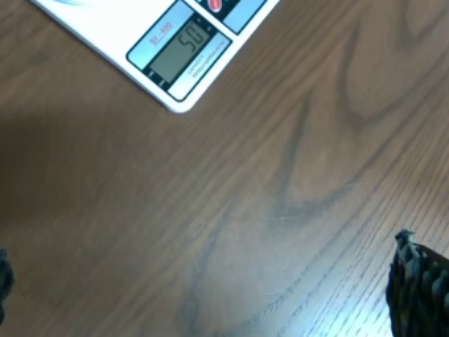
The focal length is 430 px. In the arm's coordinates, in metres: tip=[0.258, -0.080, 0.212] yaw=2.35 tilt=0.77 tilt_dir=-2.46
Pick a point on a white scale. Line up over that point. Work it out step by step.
White scale: pixel (141, 15)
Going straight down, the gripper lands at: (170, 257)
Offset right in the image ≈ -0.029 m
Offset up in the image ≈ 0.177 m
Image right, in the arm's axes = (cos(yaw), sin(yaw)) = (cos(2.35), sin(2.35)) = (-0.703, 0.711)
Image up, in the arm's axes = (-sin(yaw), cos(yaw)) = (-0.711, -0.703)
Move = offset right * image right + offset up * image up = -0.029 * (-0.703, 0.711) + 0.177 * (-0.711, -0.703) = (-0.105, -0.145) m
Goal = tip + move = (0.258, -0.080) + (-0.105, -0.145) = (0.153, -0.225) m
Length of the move = sqrt((-0.105)^2 + (-0.145)^2) = 0.179 m
Lined up before moving (within 0.02 m)? 0.179 >= 0.02, so no
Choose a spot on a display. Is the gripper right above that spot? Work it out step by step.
Display: pixel (186, 44)
Going straight down, the gripper lands at: (170, 257)
Offset right in the image ≈ 0.007 m
Offset up in the image ≈ 0.158 m
Image right, in the arm's axes = (cos(yaw), sin(yaw)) = (cos(2.35), sin(2.35)) = (-0.703, 0.711)
Image up, in the arm's axes = (-sin(yaw), cos(yaw)) = (-0.711, -0.703)
Move = offset right * image right + offset up * image up = 0.007 * (-0.703, 0.711) + 0.158 * (-0.711, -0.703) = (-0.117, -0.106) m
Goal = tip + move = (0.258, -0.080) + (-0.117, -0.106) = (0.141, -0.186) m
Length of the move = sqrt((-0.117)^2 + (-0.106)^2) = 0.158 m
Lined up (within 0.02 m)? 0.158 >= 0.02, so no
